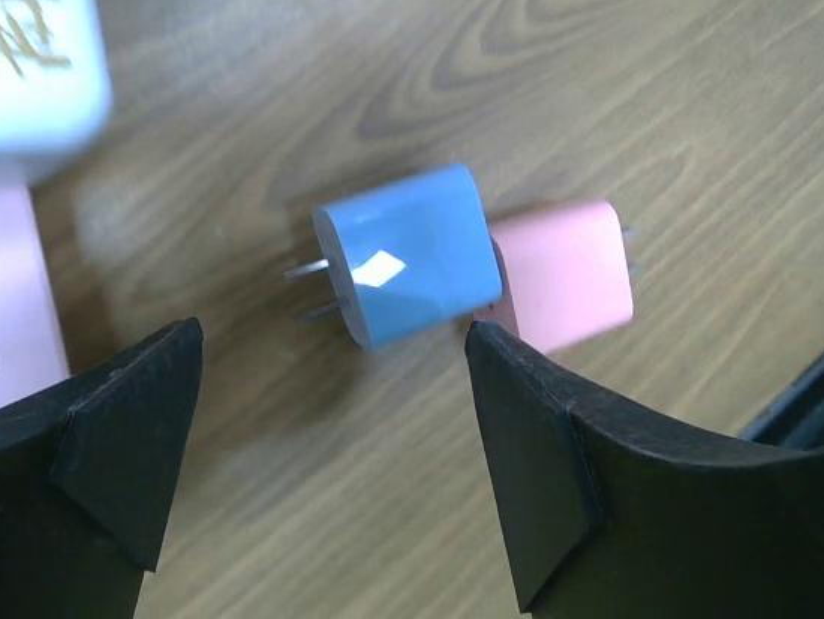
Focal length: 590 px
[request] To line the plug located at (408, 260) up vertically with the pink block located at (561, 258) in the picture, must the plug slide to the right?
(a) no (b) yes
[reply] (b) yes
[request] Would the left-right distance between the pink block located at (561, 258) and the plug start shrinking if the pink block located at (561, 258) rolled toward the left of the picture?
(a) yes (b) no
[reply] (a) yes
